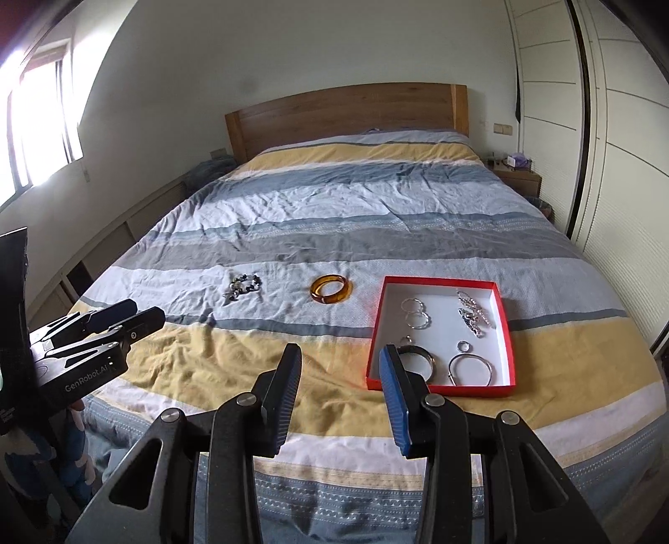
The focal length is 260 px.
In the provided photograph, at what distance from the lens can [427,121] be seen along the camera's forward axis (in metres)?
1.502

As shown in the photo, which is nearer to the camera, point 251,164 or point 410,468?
point 410,468

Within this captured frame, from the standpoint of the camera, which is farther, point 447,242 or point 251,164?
point 251,164

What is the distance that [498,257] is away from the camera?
499 millimetres

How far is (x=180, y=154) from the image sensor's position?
1683mm

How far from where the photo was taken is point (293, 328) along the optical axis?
43.9 centimetres

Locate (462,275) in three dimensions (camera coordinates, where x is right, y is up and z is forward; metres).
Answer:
(0.242, 0.019, 0.473)

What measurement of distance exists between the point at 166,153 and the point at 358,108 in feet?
5.050

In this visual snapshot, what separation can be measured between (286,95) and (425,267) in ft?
5.990

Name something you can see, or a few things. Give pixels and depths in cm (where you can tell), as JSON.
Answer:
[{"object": "silver bangle", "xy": [470, 368]}, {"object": "dark bangle", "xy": [415, 362]}, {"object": "red box", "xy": [504, 334], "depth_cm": 33.1}]

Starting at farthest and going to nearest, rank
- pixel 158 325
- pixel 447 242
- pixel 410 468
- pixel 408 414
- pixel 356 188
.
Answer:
pixel 356 188, pixel 447 242, pixel 410 468, pixel 158 325, pixel 408 414

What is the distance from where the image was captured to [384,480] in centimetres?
22.2

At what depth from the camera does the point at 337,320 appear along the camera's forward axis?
44.0 cm

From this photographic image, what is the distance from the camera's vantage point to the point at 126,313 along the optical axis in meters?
0.176

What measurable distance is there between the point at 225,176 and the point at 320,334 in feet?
5.060

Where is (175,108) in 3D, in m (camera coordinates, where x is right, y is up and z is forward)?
(-1.383, 1.483, 1.441)

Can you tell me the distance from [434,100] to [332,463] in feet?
6.621

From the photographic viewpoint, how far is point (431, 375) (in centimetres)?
32.9
